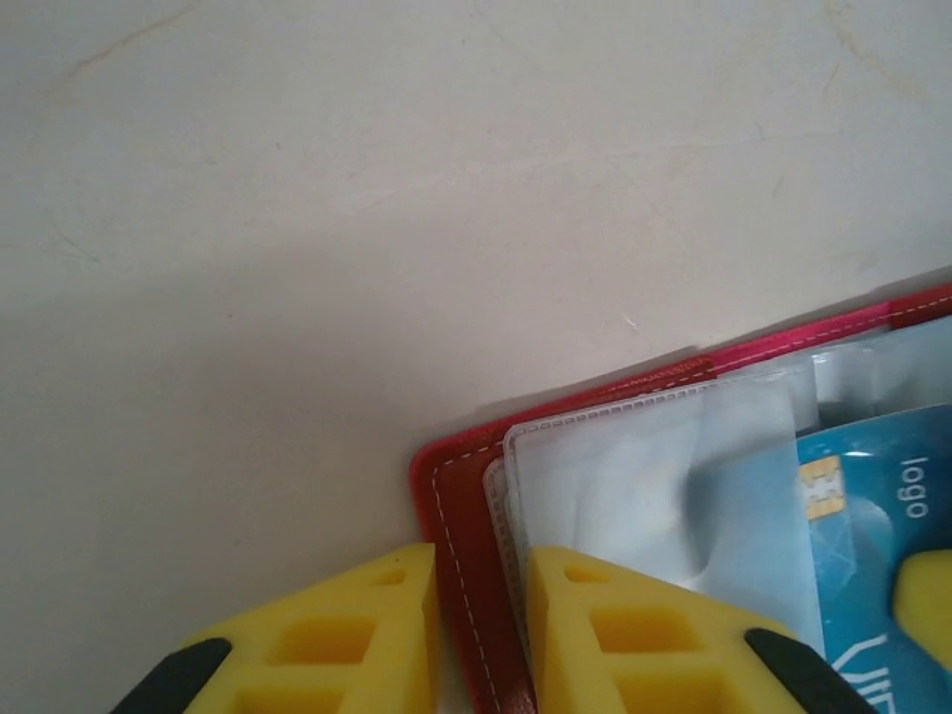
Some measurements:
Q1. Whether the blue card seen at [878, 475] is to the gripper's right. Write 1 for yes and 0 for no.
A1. 1

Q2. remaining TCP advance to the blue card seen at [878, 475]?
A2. 0.017 meters

